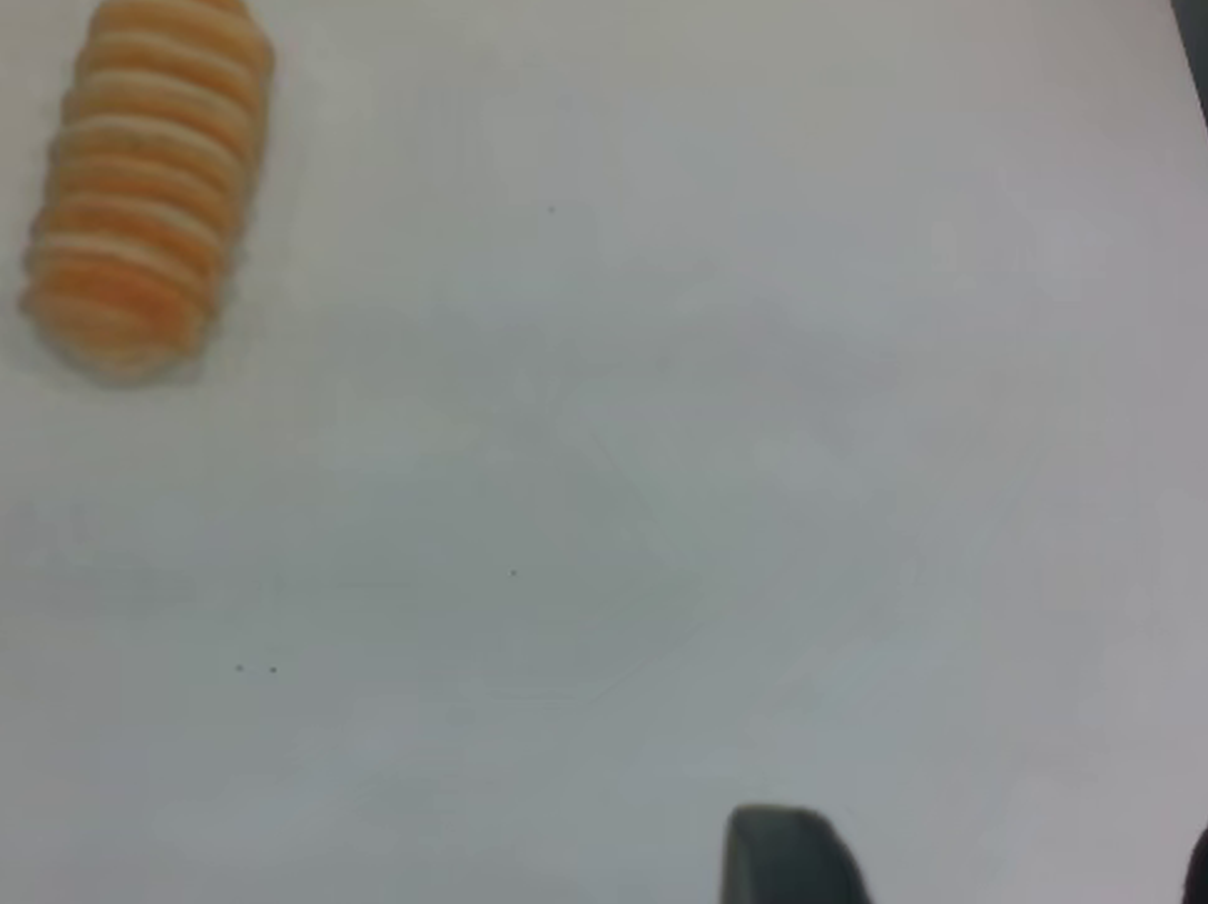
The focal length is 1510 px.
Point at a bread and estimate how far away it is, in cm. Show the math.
Location: (150, 173)
Edge pixels: (51, 154), (252, 201)
Span in the image = √((252 - 51)² + (201 - 154)²) = 206 px
Real span ≈ 6.4 cm
Distance from the camera = focal length · real span / span in the image = 1510 · 6.4 / 206 = 46.9 cm
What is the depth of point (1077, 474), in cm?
48.3
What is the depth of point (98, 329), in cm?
45.1
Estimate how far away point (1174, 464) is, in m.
0.486
